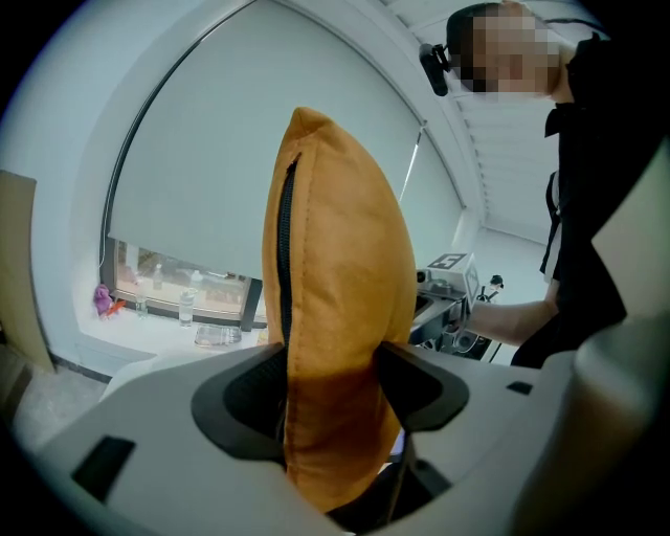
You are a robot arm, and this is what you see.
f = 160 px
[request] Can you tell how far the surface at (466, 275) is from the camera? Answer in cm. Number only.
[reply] 17.7
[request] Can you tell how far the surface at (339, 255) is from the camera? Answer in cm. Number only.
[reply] 7.7
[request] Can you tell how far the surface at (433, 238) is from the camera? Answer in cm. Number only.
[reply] 178.0
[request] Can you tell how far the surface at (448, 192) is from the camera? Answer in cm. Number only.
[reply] 174.3
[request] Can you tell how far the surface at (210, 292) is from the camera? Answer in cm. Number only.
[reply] 105.4
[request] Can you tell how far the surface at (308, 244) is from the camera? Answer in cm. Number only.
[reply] 7.4
